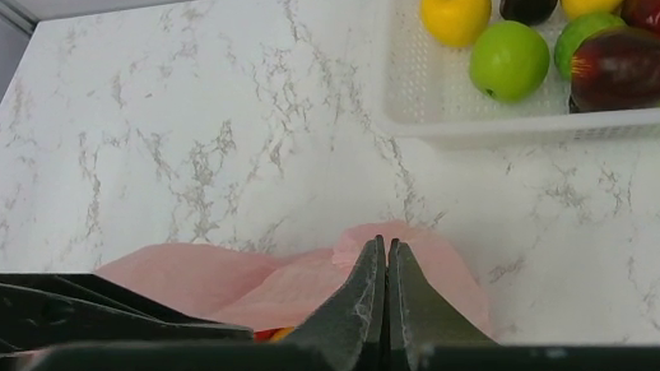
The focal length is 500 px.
[request] Would a 3.3 cm slot accommodate the green apple @ x=511, y=54 widthwise?
A: No B: Yes
[reply] A: No
[request] distance from camera to the green apple @ x=511, y=54?
A: 74.3 cm B: 115.1 cm C: 178.1 cm D: 48.0 cm
[reply] D: 48.0 cm
[request] Depth of the yellow fruit @ x=456, y=4 from the viewer?
A: 53.5 cm B: 146.3 cm C: 88.4 cm D: 32.3 cm
[reply] A: 53.5 cm
[request] The white lattice basket @ x=428, y=100 — depth?
A: 116.8 cm B: 56.1 cm C: 26.9 cm
[reply] B: 56.1 cm
